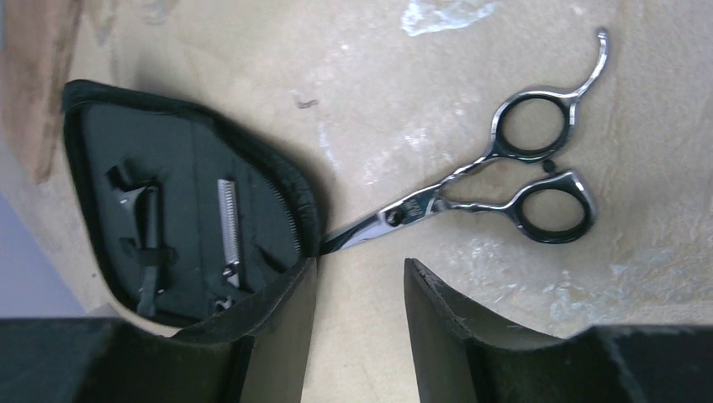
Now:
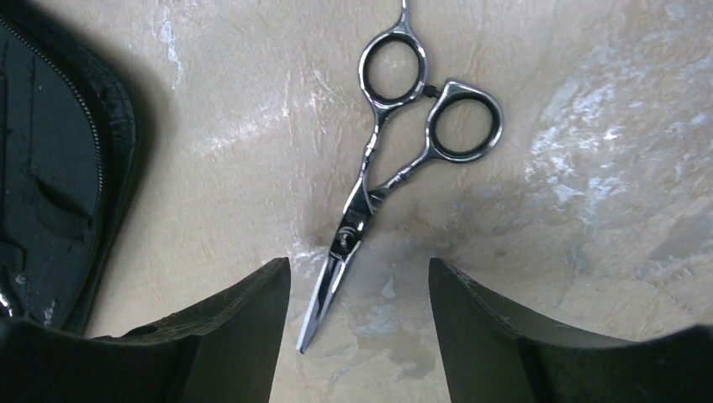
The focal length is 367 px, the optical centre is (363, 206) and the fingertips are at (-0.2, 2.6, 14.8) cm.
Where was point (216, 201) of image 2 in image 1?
[376, 266]
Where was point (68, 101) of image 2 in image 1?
[271, 194]
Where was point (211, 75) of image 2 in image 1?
[360, 167]
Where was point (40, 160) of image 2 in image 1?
[261, 236]
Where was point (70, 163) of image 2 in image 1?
[277, 236]
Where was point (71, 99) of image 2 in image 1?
[272, 193]
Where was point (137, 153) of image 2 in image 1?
[320, 228]
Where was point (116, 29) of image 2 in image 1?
[294, 141]
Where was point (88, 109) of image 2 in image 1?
[284, 199]
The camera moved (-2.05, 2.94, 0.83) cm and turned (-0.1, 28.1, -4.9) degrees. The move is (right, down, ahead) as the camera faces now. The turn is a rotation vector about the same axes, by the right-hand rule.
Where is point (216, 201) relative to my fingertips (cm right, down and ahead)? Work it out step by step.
Match in image 1: (376, 266)
Lens distortion: small
Without the rotation = (376, 266) rotated by (0.1, -28.1, 4.9) degrees = (178, 265)
Parallax in y = 265 - 201 = 64 px
Pixels from centre = 265 - 206 = 59 px
Depth = (focal length * move down - pixels from centre * move ahead) / parallax = (367 * 2.94 - 59 * 0.83) / 64 = (1078.98 - 48.97) / 64 = 1030.01 / 64 = 16.1 cm
Right of the camera = (x - centre x) * depth / focal length = (216 - 363) * 16.1 / 367 = -6.4 cm
Down from the camera = (y - centre y) * depth / focal length = (201 - 206) * 16.1 / 367 = -0.2 cm
From the fingertips = (right, down, depth) - fingertips = (-6.4, -0.2, 16.1) - (-0.2, 2.6, 14.8) = (-6.2, -2.8, 1.3) cm
Would the fingertips close on that exact spot? no
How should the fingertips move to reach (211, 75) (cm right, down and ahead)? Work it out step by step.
Match in image 1: (360, 167)
Lens distortion: small
Without the rotation = (360, 167) rotated by (0.1, -28.1, 4.9) degrees = (168, 152)
Parallax in y = 152 - 75 = 77 px
Pixels from centre = 152 - 206 = -54 px
Depth = (focal length * move down - pixels from centre * move ahead) / parallax = (367 * 2.94 - (-54) * 0.83) / 77 = (1078.98 - (-44.82)) / 77 = 1123.8 / 77 = 14.6 cm
Right of the camera = (x - centre x) * depth / focal length = (211 - 363) * 14.6 / 367 = -6.0 cm
Down from the camera = (y - centre y) * depth / focal length = (75 - 206) * 14.6 / 367 = -5.2 cm
From the fingertips = (right, down, depth) - fingertips = (-6.0, -5.2, 14.6) - (-0.2, 2.6, 14.8) = (-5.8, -7.8, -0.2) cm
Would the fingertips close on that exact spot? no
